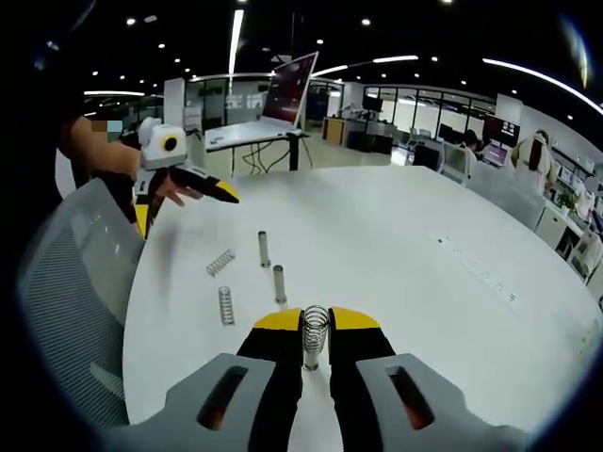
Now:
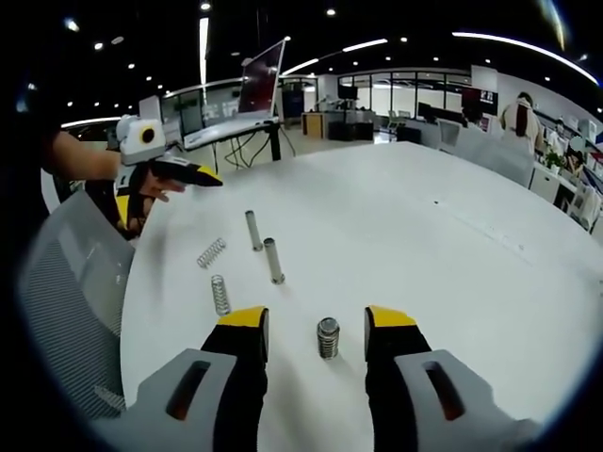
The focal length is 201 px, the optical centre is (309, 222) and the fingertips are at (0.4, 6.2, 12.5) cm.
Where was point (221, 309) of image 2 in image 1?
[227, 319]
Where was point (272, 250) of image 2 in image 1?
[280, 276]
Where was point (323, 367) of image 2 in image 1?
[306, 379]
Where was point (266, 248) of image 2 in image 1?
[273, 274]
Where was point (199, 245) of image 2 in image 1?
[209, 252]
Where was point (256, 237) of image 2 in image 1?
[265, 255]
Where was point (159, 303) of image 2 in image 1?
[165, 304]
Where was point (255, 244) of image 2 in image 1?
[263, 261]
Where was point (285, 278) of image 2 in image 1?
[286, 299]
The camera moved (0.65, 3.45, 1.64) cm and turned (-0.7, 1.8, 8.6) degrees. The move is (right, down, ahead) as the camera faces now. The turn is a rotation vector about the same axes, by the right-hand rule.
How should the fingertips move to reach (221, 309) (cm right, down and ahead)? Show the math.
Match in image 1: (227, 319)
Lens distortion: too large to triangulate
Estimated depth ≈ 18.7 cm
Right of the camera ≈ -9.4 cm
Down from the camera ≈ 9.4 cm
Offset = (right, down, depth) − fingertips = (-9.4, 9.4, 18.7) − (0.4, 6.2, 12.5) = (-9.8, 3.2, 6.2) cm
Would closing now pinch that exact spot? no
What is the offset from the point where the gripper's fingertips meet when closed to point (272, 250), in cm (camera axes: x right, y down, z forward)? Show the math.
Match in image 1: (280, 276)
Lens distortion: too large to triangulate
Estimated depth ≈ 19.7 cm
Right of the camera = (x − centre x) × depth / focal length = (272 − 309) × 19.7 / 201 = -3.6 cm
Down from the camera = (y − centre y) × depth / focal length = (250 − 222) × 19.7 / 201 = 2.7 cm
Offset = (right, down, depth) − fingertips = (-3.6, 2.7, 19.7) − (0.4, 6.2, 12.5) = (-4.0, -3.5, 7.2) cm
Would closing now pinch that exact spot? no
